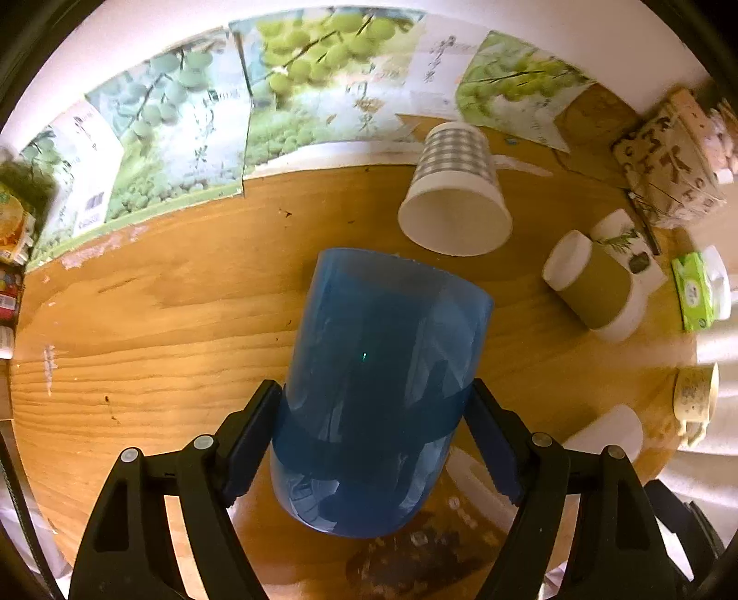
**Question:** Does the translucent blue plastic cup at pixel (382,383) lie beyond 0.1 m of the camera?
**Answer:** No.

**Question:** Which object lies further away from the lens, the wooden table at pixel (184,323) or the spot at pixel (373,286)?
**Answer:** The wooden table at pixel (184,323).

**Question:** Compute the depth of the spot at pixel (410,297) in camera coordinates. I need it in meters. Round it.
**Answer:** 0.08 m.

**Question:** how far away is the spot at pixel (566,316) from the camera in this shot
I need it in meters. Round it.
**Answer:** 0.21 m.

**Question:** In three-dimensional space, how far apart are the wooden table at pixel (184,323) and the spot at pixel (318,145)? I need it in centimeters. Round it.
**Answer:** 17 cm.

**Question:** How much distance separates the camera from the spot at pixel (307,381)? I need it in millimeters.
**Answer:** 85 mm.

